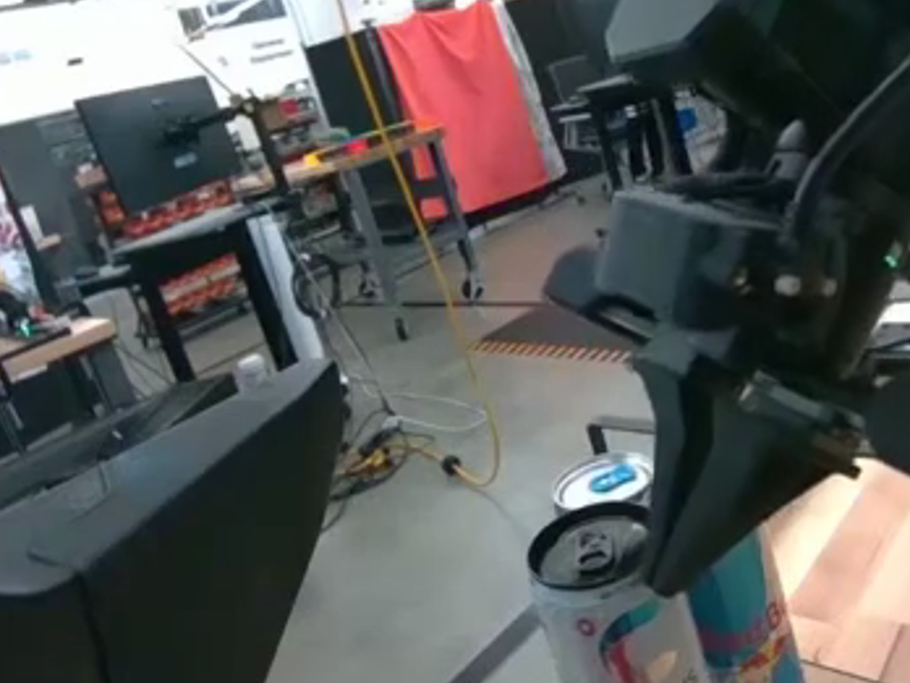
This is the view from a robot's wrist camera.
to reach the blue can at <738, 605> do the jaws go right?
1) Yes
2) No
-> 1
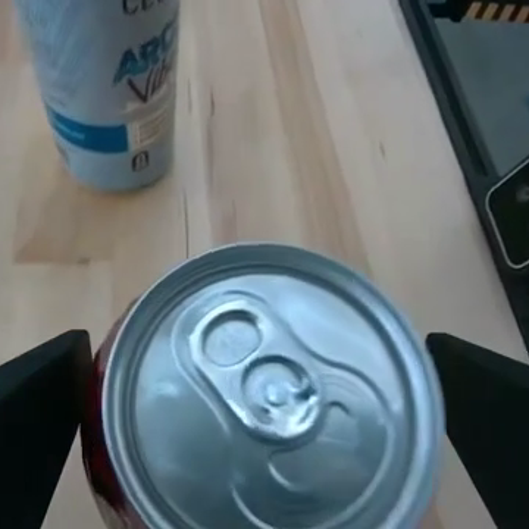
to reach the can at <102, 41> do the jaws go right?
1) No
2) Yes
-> 1
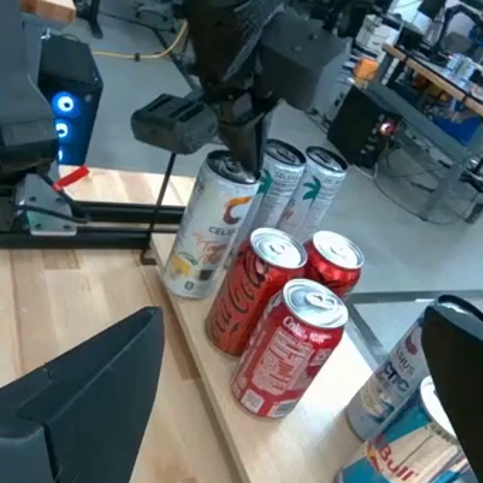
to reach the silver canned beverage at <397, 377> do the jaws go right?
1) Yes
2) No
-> 1
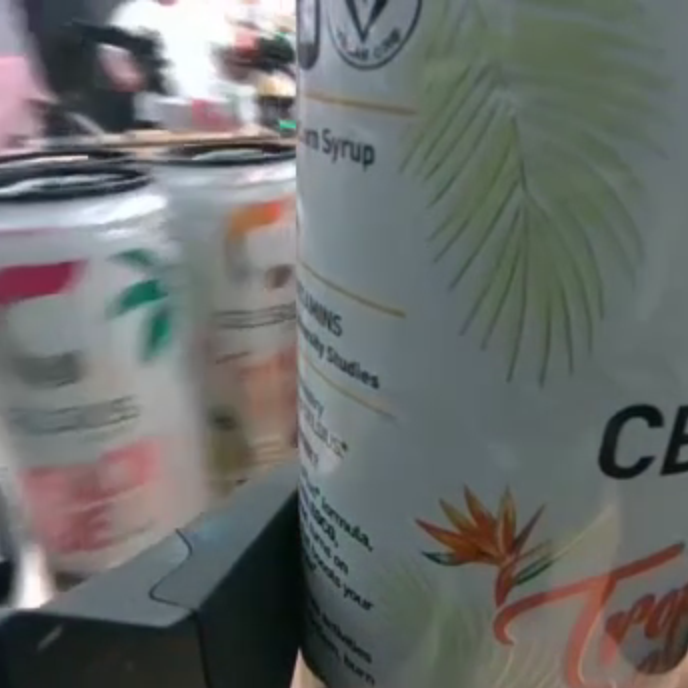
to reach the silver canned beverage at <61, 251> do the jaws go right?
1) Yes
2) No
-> 2
